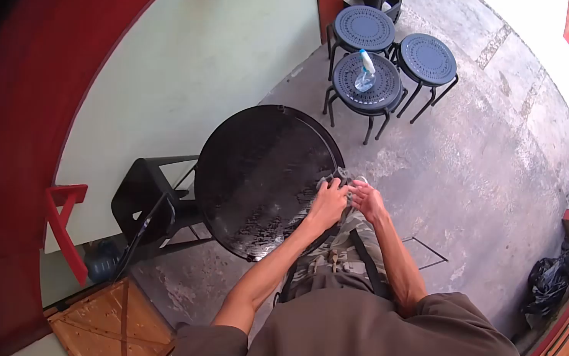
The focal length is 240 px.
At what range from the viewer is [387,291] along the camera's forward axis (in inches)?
16.68

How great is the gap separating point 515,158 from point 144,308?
322.0 centimetres

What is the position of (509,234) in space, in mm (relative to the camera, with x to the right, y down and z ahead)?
(1587, 367, 1061)

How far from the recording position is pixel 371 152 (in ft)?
4.36

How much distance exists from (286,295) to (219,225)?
31.3cm

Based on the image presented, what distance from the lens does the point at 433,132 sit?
125.4 cm

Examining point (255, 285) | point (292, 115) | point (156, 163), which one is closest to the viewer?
point (255, 285)

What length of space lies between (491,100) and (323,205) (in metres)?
1.66

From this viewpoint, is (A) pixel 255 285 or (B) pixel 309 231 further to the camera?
(B) pixel 309 231

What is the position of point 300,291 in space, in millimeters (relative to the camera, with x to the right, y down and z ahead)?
(30, 253, 486)

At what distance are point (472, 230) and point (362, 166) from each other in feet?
2.90

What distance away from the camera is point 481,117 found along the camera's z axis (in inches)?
46.31

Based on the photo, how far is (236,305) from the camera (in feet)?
1.08

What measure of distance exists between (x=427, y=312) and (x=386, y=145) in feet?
3.88

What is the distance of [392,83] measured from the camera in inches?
34.00

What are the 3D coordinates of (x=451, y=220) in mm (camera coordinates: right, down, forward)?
(1043, 256, 1197)

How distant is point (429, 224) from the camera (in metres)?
1.21

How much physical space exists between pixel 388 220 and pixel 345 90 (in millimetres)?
601

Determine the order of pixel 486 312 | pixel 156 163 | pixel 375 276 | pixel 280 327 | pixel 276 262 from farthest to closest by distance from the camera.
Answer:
pixel 486 312, pixel 156 163, pixel 375 276, pixel 276 262, pixel 280 327

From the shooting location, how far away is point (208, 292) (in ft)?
4.99

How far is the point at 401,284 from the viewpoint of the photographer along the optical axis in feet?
1.27

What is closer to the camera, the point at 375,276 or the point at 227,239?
the point at 375,276
